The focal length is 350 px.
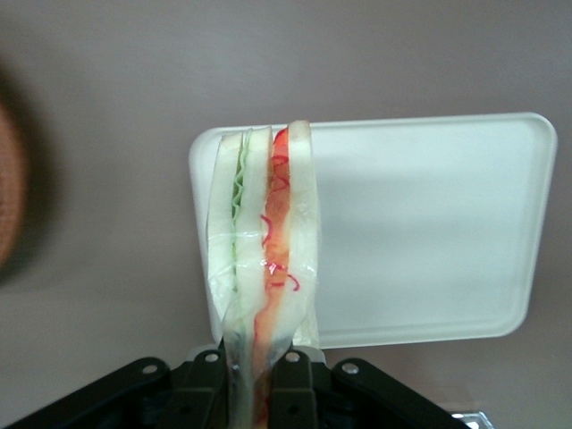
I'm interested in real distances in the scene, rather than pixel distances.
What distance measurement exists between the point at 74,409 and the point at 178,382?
1.12 inches

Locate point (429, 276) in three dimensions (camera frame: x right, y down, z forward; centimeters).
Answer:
(16.7, 6.8, 40.9)

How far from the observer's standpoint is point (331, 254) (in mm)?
396

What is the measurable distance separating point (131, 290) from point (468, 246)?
39.5 cm

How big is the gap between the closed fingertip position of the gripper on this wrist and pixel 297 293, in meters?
0.040

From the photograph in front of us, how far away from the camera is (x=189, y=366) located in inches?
4.60

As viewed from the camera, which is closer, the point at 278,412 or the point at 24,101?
the point at 278,412

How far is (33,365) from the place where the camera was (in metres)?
0.427

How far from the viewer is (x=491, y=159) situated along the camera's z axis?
0.371 m

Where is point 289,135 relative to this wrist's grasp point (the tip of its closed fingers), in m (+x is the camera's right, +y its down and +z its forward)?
(0.012, -0.096, 0.016)

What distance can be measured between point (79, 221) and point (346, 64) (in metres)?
0.326

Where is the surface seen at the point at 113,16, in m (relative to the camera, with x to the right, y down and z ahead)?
(-0.164, -0.189, 0.322)

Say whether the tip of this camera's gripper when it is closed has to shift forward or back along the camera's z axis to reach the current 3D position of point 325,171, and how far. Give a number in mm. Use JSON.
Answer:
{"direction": "forward", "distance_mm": 205}

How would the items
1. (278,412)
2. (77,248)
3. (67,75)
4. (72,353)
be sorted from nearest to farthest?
(278,412)
(67,75)
(77,248)
(72,353)

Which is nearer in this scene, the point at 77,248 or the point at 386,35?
the point at 386,35

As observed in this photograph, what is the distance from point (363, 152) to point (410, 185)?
0.065m

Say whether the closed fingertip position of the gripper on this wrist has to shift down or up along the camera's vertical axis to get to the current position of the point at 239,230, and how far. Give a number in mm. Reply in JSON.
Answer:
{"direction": "up", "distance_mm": 48}

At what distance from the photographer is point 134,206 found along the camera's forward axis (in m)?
0.373

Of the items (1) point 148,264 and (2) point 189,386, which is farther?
(1) point 148,264

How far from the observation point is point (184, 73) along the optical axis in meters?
0.338

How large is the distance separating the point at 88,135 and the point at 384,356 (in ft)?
1.399

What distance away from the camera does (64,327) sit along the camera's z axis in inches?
16.26

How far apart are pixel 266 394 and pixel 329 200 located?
27.8 cm

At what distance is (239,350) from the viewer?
0.126 metres

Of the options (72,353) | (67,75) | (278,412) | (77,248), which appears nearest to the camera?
(278,412)

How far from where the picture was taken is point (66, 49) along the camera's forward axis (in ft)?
1.074

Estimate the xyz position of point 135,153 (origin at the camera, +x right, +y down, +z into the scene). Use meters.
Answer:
(-0.158, -0.068, 0.357)
